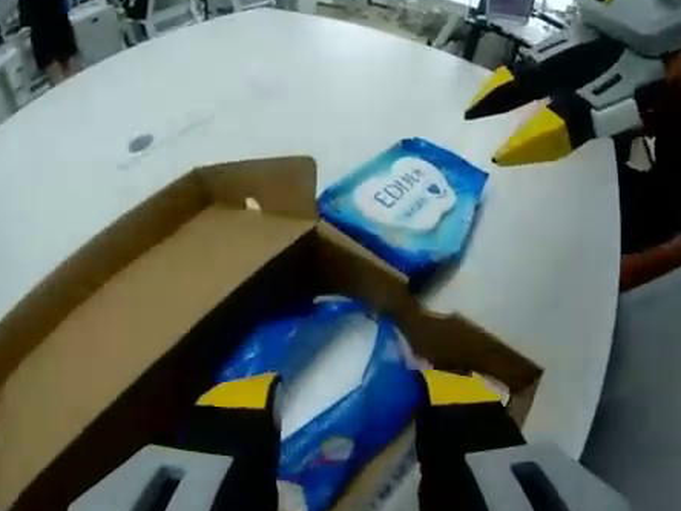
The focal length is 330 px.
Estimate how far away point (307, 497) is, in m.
0.12
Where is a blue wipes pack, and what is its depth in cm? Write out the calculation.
Pixel: (407, 204)
Endpoints: (361, 166), (466, 238)
Size in the image = √((466 − 361)² + (238 − 166)²) = 127 px
Physical size ≈ 11.6 cm
Depth = focal length × physical size ÷ size in the image = 330 × 11.6 ÷ 127 = 30.1 cm
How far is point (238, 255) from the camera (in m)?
0.18
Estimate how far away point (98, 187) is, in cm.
30.8
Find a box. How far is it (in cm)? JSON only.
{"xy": [125, 333], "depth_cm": 14.8}
